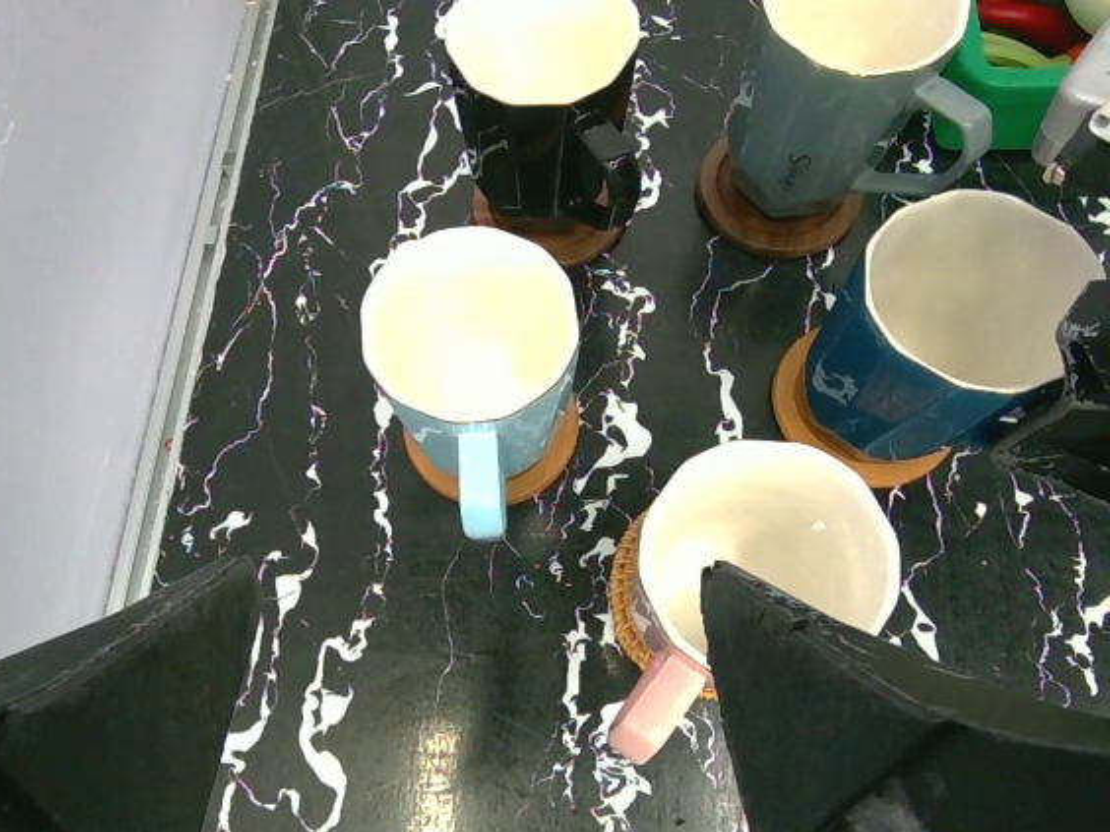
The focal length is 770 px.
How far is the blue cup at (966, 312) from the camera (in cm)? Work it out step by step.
Physical size ≈ 11.3 cm
Edges: (889, 459), (1024, 203)
Size in the image = sqrt((1024 - 889)^2 + (459 - 203)^2) = 289 px
Distance from the camera = focal length * physical size / size in the image = 770 * 11.3 / 289 = 30.1 cm
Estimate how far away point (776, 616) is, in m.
0.110
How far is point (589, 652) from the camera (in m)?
0.362
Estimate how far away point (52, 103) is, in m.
0.363
